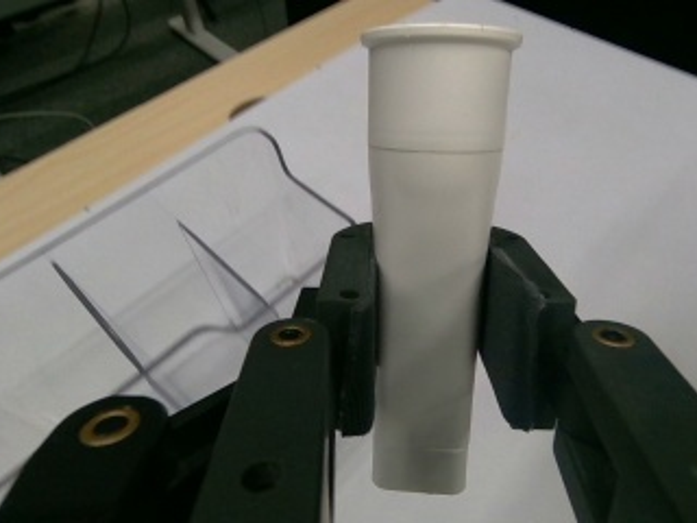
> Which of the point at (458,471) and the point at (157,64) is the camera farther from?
The point at (157,64) is further.
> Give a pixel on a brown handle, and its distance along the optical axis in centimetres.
I'd need a view that shows the brown handle, and this one doesn't.
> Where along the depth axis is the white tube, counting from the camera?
It's 8.9 cm away.
